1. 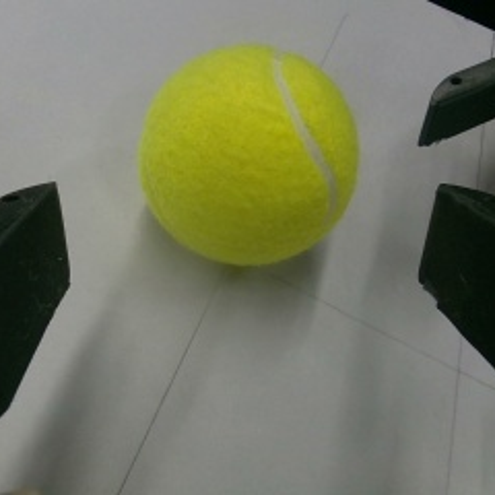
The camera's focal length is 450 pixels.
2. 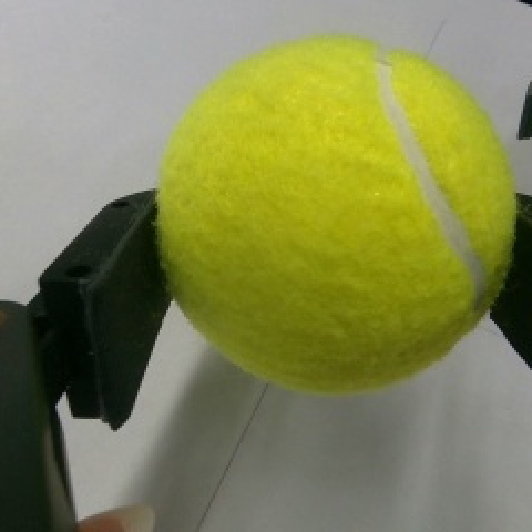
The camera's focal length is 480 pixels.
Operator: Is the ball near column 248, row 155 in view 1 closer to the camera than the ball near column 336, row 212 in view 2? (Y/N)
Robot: N
